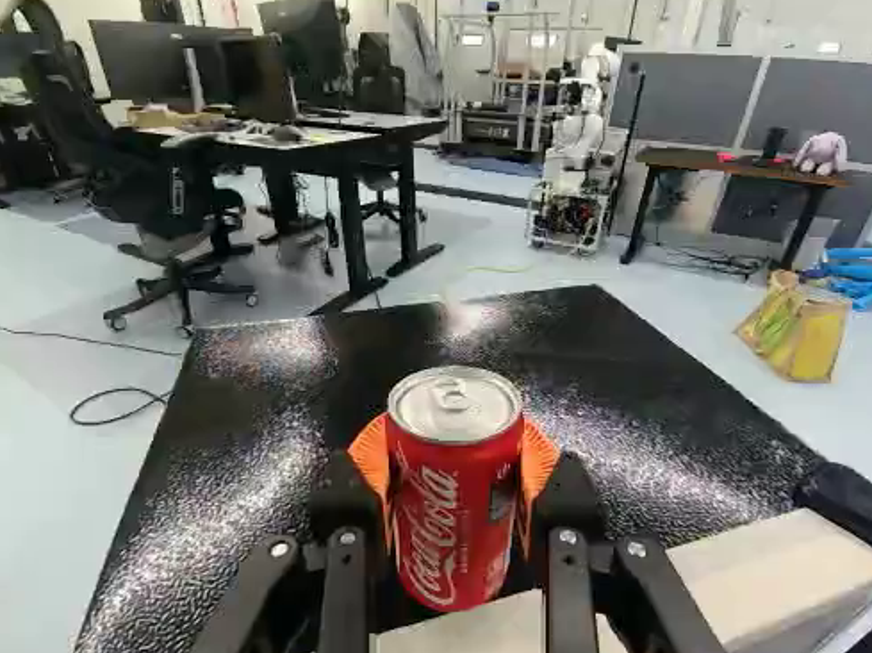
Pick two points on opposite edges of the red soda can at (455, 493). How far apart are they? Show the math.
Actual size ~ 11.6 cm
Opposite edges: (455, 366), (455, 609)
Size in the image = 609 - 366 = 243 px
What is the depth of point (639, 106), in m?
2.88
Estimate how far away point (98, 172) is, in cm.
164.4
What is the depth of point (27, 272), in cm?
242.2
